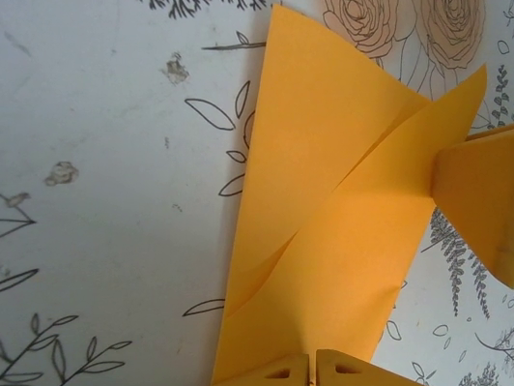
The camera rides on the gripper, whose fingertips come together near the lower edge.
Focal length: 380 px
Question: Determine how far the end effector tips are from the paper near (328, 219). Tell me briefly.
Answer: Around 3.7 centimetres to the paper near (328, 219).

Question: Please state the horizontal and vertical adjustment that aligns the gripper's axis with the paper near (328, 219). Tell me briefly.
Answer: Go 0.4 centimetres right and 3.5 centimetres up.

